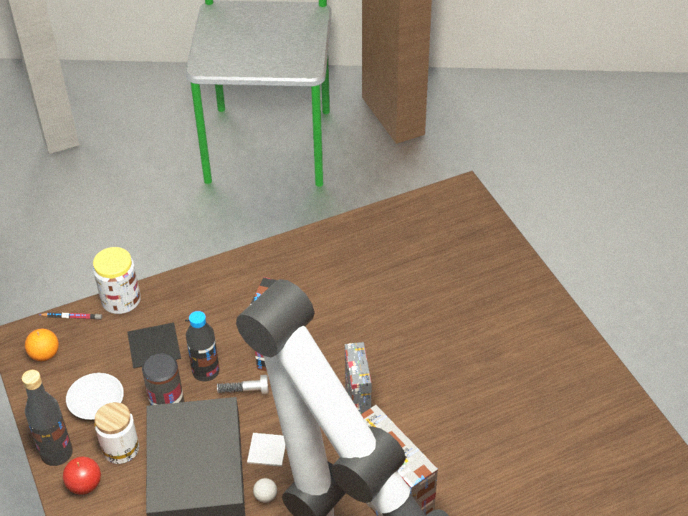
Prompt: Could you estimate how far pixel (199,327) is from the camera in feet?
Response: about 7.2 ft

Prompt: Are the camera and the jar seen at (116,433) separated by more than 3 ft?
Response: yes

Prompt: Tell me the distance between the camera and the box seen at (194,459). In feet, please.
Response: about 6.8 ft

